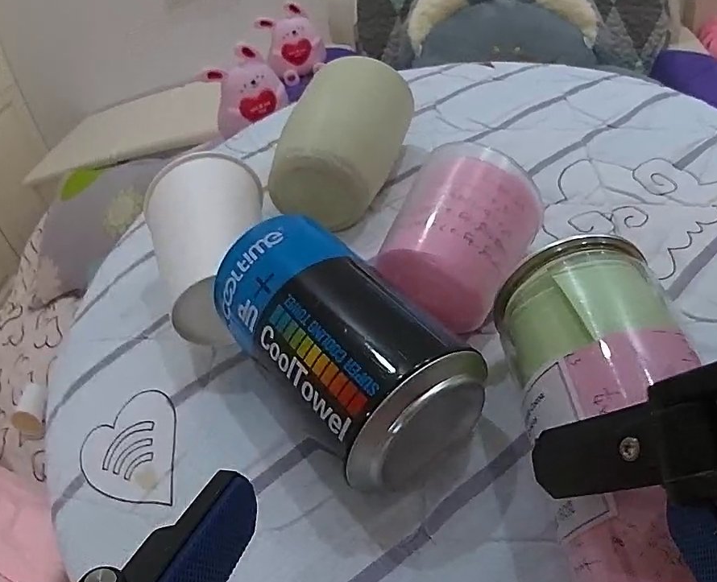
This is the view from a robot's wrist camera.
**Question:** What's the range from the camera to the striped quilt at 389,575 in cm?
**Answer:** approximately 15.5 centimetres

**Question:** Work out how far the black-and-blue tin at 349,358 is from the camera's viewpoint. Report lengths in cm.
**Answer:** approximately 15.4 centimetres

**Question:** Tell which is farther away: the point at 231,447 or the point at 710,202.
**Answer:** the point at 710,202

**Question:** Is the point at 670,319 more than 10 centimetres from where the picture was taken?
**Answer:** yes

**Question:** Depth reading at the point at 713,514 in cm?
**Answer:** approximately 7.0 centimetres

